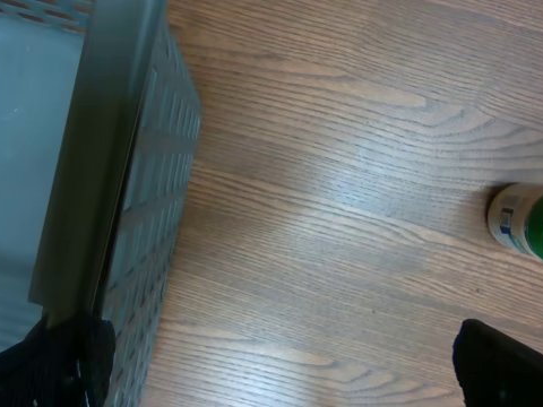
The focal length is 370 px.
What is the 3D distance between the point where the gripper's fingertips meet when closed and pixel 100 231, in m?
0.06

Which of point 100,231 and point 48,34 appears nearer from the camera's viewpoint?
point 100,231

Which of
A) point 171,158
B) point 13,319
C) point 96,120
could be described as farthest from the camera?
point 13,319

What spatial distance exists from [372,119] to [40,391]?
1.123 ft

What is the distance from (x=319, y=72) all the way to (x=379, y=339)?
0.924 ft

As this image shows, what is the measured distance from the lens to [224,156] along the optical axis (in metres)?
0.37

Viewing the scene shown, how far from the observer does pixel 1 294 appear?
383 millimetres

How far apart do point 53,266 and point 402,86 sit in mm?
341

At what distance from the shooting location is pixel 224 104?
361 millimetres

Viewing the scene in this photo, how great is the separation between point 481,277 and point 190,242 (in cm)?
30.4

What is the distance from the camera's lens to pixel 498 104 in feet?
1.17

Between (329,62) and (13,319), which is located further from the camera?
(13,319)

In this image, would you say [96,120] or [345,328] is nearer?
[96,120]

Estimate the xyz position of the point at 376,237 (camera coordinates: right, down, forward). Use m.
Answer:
(0.107, 0.035, 0.373)

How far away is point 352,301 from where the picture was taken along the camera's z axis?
381 millimetres

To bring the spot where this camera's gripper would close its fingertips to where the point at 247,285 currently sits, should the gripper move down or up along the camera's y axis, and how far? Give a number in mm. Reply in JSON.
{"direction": "down", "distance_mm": 51}

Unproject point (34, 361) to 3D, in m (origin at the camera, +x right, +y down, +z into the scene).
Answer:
(-0.046, 0.031, 0.071)

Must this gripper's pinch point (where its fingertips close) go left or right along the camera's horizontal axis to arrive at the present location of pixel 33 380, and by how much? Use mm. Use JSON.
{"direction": "left", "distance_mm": 47}

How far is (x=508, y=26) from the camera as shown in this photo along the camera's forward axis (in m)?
0.35

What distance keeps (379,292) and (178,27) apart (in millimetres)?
331

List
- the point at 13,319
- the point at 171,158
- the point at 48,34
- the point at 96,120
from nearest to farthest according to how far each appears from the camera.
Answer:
the point at 96,120 < the point at 171,158 < the point at 48,34 < the point at 13,319

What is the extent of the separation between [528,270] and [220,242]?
0.32 m

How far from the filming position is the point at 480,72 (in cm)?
35.2

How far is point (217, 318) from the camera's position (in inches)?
15.24

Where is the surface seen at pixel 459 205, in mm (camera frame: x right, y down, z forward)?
(191, 2, 367)

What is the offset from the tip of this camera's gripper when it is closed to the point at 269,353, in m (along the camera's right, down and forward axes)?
(-0.003, 0.126, 0.295)

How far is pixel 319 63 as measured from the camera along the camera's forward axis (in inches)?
13.95
